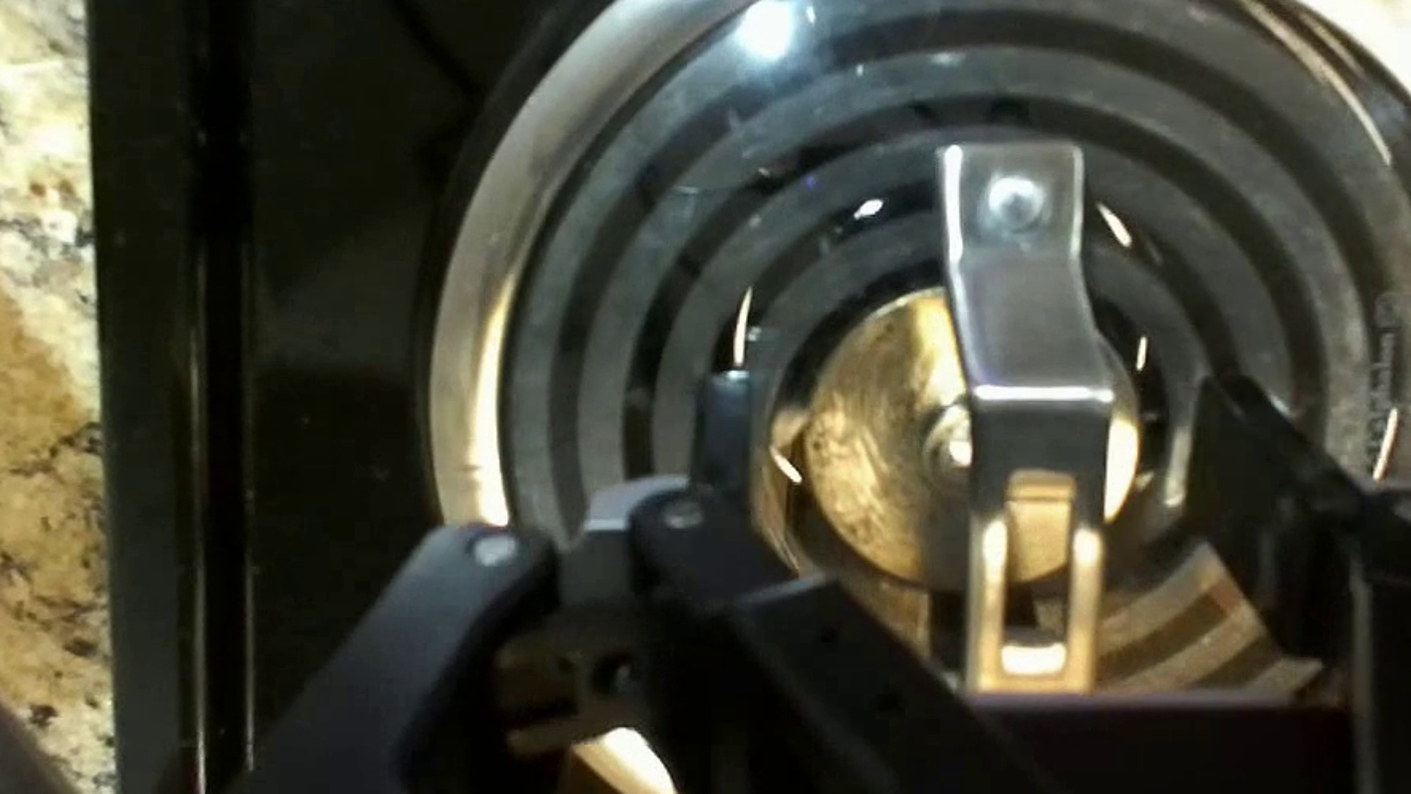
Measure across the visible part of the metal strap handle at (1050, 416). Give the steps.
Physical span: about 1.8 cm
Edges: (970, 420), (1116, 413)
Span in pixels = sqrt((1116 - 970)^2 + (420 - 413)^2) = 146 px
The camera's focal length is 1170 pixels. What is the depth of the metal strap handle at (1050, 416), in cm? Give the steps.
Distance from the camera = focal length * physical span / span in pixels = 1170 * 1.8 / 146 = 14.4 cm
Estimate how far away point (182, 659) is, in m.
0.206
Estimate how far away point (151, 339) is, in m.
0.188
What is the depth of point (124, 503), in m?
0.196
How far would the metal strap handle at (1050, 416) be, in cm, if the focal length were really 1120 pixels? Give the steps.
Distance from the camera = focal length * physical span / span in pixels = 1120 * 1.8 / 146 = 13.8 cm
